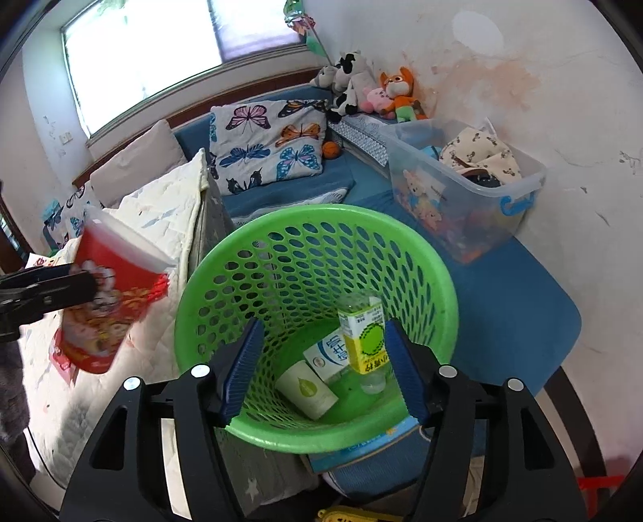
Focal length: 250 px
How far is the green drop @ [306, 389] from the yellow-labelled bottle @ [363, 337]?
Answer:
11.5 cm
I'd like the distance from the camera to the yellow-labelled bottle @ [363, 337].
Answer:
31.3 cm
Between the spot at pixel [129, 362] and the butterfly pillow @ [269, 141], how far is it?
Answer:
108.1 cm
How far from the spot at pixel [188, 228] is the spot at pixel [395, 267]?
Answer:
30.8 cm
